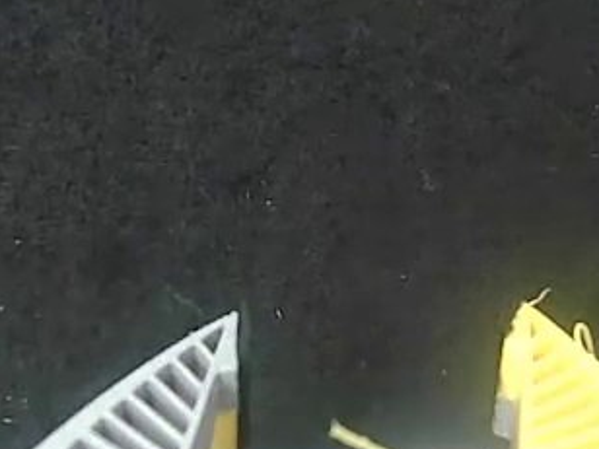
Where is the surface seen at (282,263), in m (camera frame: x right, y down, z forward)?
(-0.003, 0.008, 0.173)

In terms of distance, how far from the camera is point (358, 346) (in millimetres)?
167

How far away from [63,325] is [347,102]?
0.241 feet

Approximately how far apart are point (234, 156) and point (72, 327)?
0.046 meters

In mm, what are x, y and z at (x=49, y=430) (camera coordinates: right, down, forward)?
(-43, 36, 157)

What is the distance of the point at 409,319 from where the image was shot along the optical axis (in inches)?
6.70

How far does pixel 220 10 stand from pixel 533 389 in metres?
0.116

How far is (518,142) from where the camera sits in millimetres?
188

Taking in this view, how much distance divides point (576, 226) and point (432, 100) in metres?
0.041

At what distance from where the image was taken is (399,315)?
0.170 metres

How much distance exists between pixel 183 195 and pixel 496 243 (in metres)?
0.064

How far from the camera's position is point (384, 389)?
0.540 ft

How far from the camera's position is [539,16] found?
7.94 inches

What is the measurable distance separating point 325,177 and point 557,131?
0.173ft

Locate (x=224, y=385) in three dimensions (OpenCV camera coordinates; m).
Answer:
(-0.010, 0.021, 0.117)

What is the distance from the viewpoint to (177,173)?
179mm

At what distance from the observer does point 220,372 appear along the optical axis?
11.7 cm

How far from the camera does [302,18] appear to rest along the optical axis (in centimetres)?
19.6
